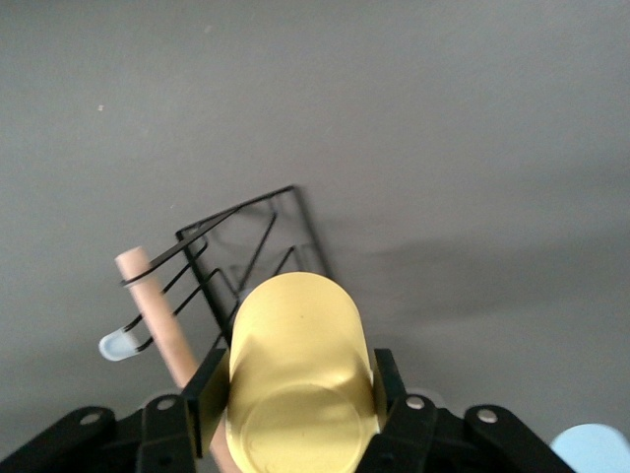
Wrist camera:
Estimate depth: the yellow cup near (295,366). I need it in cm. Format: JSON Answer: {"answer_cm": 13.6}
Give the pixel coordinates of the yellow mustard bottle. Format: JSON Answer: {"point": null}
